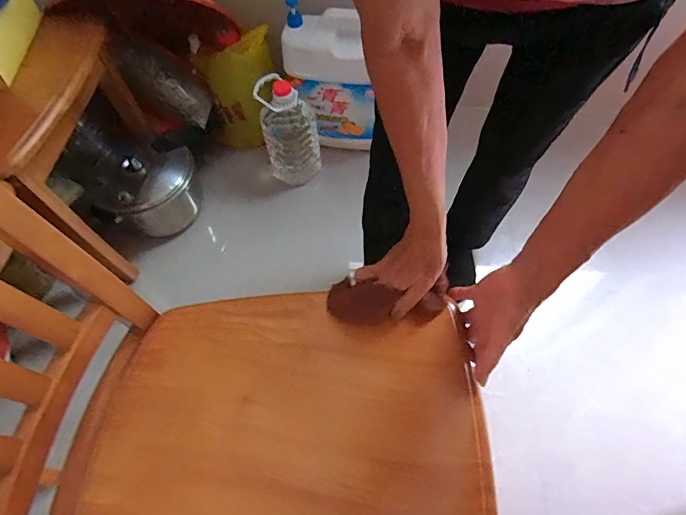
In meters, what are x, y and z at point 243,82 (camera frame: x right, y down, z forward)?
(-0.254, -0.446, 1.076)

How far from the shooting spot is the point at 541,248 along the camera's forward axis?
395 mm

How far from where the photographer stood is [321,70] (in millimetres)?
996

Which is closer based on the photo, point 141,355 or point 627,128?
point 627,128

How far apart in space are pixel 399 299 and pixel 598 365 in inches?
24.23

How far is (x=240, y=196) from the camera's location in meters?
1.168

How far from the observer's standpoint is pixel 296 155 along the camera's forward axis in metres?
1.036

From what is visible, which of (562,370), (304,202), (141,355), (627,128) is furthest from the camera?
(304,202)

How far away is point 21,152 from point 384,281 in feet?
2.011

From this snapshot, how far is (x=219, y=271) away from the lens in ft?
3.973

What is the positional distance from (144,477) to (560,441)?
29.47 inches

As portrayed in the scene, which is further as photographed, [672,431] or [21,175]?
[672,431]

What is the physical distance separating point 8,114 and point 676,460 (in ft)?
4.290

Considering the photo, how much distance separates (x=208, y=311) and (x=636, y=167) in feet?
1.475

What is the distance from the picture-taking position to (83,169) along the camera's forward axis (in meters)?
0.961

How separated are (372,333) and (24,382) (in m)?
0.346

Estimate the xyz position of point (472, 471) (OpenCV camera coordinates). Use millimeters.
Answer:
(129, 213, 420)

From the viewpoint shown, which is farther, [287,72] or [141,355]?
[287,72]

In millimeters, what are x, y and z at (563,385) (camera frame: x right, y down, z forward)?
(450, 262, 859)

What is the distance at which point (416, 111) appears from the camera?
0.397 metres

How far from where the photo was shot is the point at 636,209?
339 millimetres

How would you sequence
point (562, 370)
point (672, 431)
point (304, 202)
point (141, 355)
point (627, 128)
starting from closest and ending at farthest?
point (627, 128) → point (141, 355) → point (672, 431) → point (562, 370) → point (304, 202)

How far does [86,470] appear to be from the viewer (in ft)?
1.439
